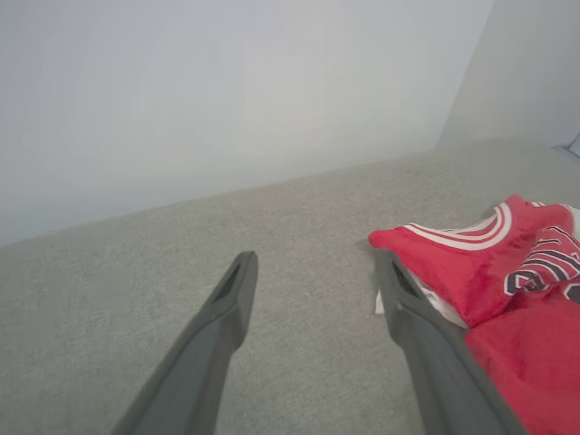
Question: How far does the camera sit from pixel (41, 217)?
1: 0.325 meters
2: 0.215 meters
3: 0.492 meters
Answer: 3

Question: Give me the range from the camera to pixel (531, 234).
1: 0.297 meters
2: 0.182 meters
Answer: 1

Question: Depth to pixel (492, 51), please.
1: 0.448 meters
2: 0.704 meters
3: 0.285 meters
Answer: 2

